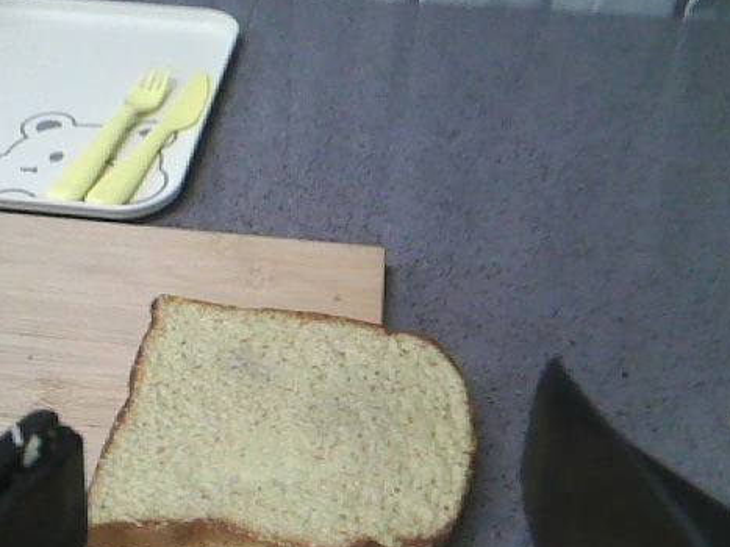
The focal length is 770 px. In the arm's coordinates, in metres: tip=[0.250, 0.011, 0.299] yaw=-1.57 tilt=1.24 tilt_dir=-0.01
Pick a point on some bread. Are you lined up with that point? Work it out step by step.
Bread: at (288, 432)
Spot straight below the gripper: below the image
Error right in the image: about -0.003 m
Error up in the image: about 0.122 m
Image right, in the arm's axes = (cos(yaw), sin(yaw)) = (cos(-1.57), sin(-1.57)) = (0.001, -1.000)
Image up, in the arm's axes = (-sin(yaw), cos(yaw)) = (1.000, 0.001)
Move = error right * image right + error up * image up = -0.003 * (0.001, -1.000) + 0.122 * (1.000, 0.001) = (0.122, 0.003) m
Target = tip + move = (0.250, 0.011) + (0.122, 0.003) = (0.372, 0.014) m
Distance to move = sqrt(0.122^2 + 0.003^2) = 0.122 m
Lined up (within 0.02 m)? 0.122 >= 0.02, so no
